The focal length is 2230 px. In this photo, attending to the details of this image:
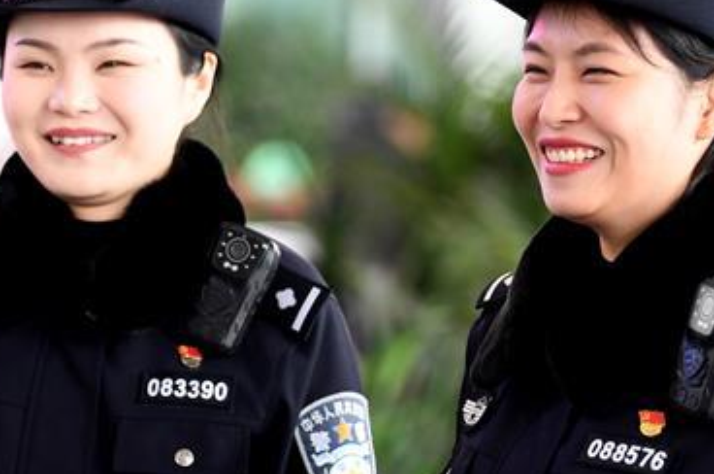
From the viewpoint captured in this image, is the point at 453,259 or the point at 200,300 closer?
the point at 200,300

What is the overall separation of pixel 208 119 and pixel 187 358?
37 cm

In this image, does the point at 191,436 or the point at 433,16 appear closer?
the point at 191,436

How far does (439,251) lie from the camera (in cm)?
733

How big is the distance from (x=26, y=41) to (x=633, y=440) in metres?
0.88

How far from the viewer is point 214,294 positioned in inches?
106

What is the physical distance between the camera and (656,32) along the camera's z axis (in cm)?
237

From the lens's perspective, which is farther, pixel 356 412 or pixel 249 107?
pixel 249 107

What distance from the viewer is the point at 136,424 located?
2.63 meters

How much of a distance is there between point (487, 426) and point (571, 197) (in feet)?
0.96

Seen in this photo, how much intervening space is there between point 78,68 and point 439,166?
17.0 feet

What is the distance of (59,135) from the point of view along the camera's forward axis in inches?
103

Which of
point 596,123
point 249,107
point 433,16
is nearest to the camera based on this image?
point 596,123

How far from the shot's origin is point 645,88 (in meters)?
2.36

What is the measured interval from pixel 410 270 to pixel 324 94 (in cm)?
749

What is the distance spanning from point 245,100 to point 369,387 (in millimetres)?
10415

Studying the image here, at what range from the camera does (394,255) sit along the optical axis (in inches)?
306

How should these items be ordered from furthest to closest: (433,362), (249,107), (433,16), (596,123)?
(249,107) → (433,16) → (433,362) → (596,123)

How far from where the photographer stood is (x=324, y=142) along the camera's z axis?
8807mm

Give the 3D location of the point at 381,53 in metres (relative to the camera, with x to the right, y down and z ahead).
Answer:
(0.18, -1.42, 17.45)

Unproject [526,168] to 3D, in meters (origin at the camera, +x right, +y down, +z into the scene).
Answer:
(0.57, -0.23, 7.55)

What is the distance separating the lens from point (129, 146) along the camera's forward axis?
265cm

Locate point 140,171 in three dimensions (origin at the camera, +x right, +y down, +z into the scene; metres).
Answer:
(-0.26, -0.08, 2.67)
